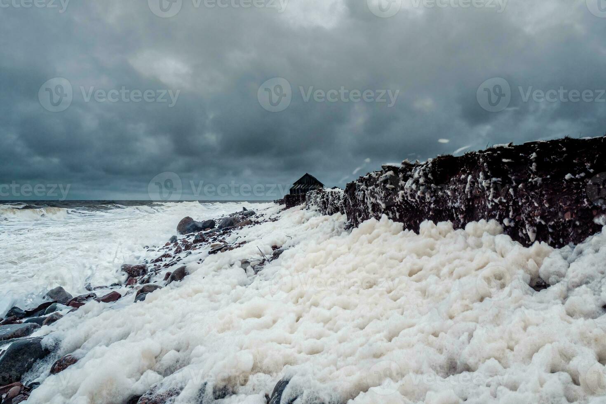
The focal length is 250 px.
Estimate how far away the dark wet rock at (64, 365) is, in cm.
339.1
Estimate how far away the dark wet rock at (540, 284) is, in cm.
248.8
